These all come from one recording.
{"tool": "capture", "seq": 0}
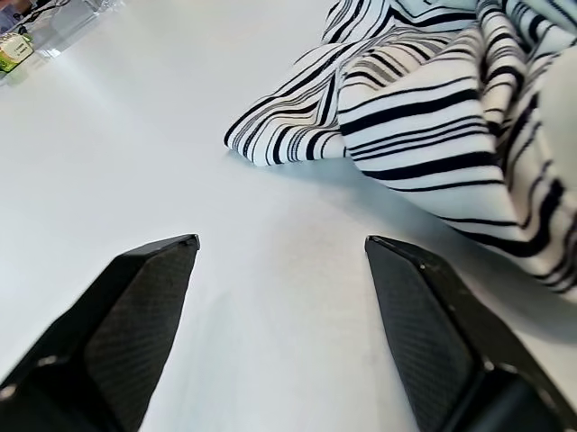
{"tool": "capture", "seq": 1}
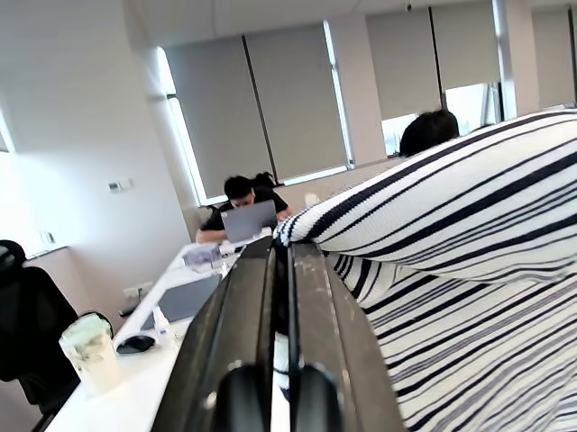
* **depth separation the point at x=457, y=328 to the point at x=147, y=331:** 73.7 cm.
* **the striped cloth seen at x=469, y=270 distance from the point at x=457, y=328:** 3.4 cm.
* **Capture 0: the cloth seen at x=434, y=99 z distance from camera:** 8.2 cm.
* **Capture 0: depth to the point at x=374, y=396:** 8.4 cm.
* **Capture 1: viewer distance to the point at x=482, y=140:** 10.5 cm.
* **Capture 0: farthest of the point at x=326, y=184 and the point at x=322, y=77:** The point at x=322, y=77.
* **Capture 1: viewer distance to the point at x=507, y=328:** 12.9 cm.
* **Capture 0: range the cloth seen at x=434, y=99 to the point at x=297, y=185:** 7.5 cm.
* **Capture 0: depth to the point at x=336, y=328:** 10.0 cm.
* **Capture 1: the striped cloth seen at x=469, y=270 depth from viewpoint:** 11.1 cm.
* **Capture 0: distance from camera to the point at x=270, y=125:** 16.0 cm.
